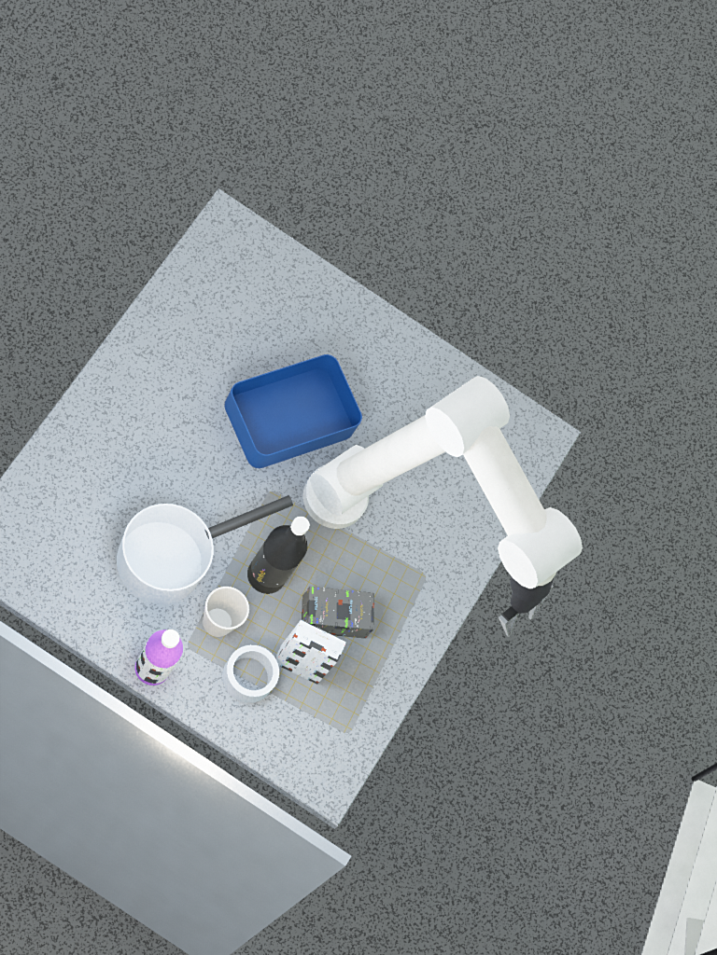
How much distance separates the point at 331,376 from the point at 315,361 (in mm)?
60

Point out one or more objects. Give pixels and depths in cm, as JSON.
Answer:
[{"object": "box", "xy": [309, 652], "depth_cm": 409.6}]

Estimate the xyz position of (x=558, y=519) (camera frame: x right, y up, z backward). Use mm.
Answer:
(334, -71, -3734)

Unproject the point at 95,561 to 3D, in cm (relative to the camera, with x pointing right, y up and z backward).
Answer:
(-49.3, -15.9, -420.7)

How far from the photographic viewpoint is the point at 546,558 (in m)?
3.707

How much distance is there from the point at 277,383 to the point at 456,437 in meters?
0.803

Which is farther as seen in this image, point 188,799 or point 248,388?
point 248,388

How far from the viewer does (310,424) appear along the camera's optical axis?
4.408 m

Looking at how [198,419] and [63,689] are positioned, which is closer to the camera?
[63,689]

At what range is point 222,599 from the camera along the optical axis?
4.192 metres

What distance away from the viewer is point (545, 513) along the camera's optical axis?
3.748 meters

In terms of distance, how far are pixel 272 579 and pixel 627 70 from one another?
7.663ft

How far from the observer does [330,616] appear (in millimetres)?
4216

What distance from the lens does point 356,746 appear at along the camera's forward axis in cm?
420.7

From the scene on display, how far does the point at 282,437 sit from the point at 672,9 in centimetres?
227.0

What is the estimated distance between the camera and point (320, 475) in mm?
4222

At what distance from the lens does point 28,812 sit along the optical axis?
4.607 m
